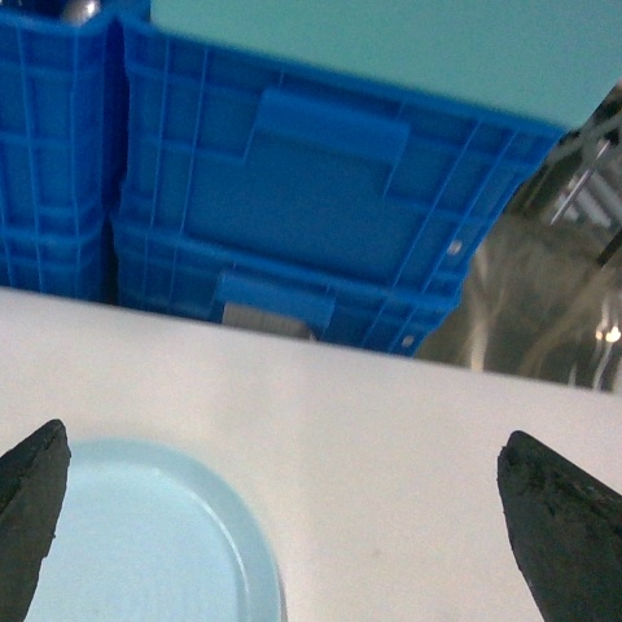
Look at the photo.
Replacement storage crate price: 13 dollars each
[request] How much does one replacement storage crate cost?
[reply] 13 dollars
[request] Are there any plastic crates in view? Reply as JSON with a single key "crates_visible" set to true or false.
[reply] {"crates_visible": true}
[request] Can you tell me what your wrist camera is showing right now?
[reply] A pale tabletop holds a round light blue item, with blue plastic crates behind it and your dark gripper fingers at the left and right edges.
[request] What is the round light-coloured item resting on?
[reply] It is on the pale tabletop.
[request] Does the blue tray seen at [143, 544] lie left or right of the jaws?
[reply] left
